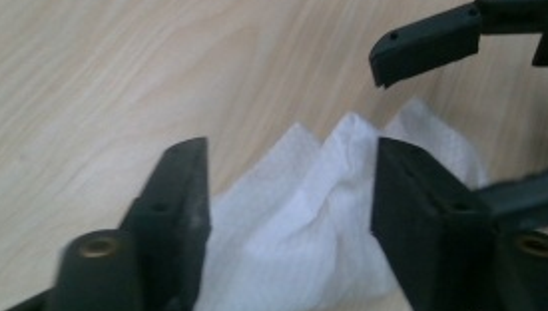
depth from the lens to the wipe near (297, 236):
6.2 in.
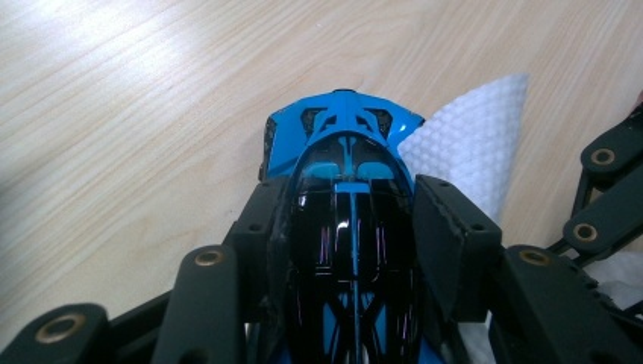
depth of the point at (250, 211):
3.1 in.
